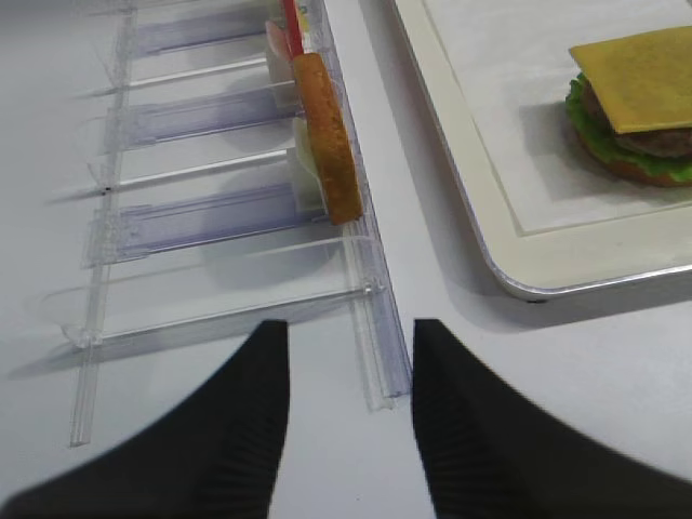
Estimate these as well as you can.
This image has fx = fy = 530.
Aligning the claw with the patty in the gripper's frame takes 18 cm right and 1 cm up.
The sideways correction needed to align the end effector with the yellow cheese is 18 cm right.
In the pointing direction, the distance still to close between the jaws and the patty is 20 cm.
The tray located at (566, 260) sits 23 cm from the gripper's fingertips.
The yellow cheese lies ahead of the gripper tips, along the gripper axis, by 23 cm.
